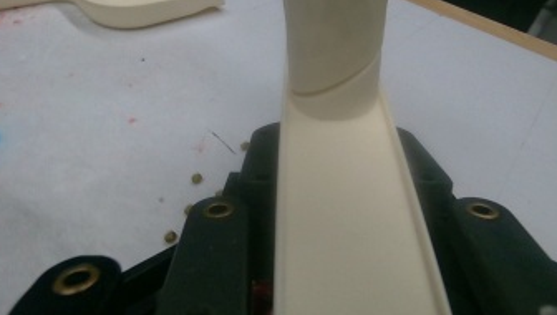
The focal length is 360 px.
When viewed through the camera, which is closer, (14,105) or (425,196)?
(425,196)

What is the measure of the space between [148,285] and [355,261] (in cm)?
3.9

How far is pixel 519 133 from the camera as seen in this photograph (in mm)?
229

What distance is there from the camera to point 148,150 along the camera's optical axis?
19.0 centimetres

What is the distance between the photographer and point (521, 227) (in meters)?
0.065

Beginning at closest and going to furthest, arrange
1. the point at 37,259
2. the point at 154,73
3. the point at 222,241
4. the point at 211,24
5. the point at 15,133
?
the point at 222,241, the point at 37,259, the point at 15,133, the point at 154,73, the point at 211,24

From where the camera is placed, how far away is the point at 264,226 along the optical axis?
7.9cm

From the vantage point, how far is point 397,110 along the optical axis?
23.4cm

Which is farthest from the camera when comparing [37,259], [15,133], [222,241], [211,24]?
[211,24]

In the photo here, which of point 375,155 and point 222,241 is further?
point 375,155

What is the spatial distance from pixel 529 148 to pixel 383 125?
0.185 meters

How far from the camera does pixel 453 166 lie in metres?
0.202

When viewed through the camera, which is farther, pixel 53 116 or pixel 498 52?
pixel 498 52

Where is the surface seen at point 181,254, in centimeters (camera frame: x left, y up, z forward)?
(1.6, -1.6, 6.2)

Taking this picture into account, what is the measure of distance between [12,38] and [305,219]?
0.270 m

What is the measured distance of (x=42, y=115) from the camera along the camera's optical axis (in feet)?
0.659

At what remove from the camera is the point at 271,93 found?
23.3 cm

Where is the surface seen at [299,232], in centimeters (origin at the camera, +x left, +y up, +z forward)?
(-0.4, -1.5, 7.3)

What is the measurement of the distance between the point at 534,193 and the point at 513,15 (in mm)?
1520

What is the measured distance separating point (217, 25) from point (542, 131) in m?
0.252

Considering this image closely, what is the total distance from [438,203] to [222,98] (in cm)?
17.0

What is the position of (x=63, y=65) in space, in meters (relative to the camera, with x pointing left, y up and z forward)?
(0.136, 0.059, 0.234)

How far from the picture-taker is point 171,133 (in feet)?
0.654
